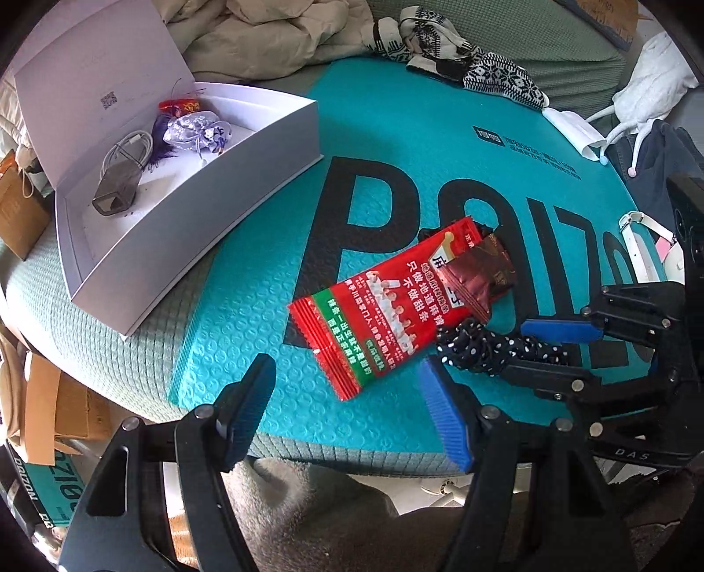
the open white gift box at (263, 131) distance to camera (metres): 0.187
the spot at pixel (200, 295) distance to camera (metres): 0.193
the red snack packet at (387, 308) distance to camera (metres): 0.173
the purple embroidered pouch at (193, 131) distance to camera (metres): 0.249
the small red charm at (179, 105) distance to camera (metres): 0.265
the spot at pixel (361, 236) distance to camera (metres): 0.226
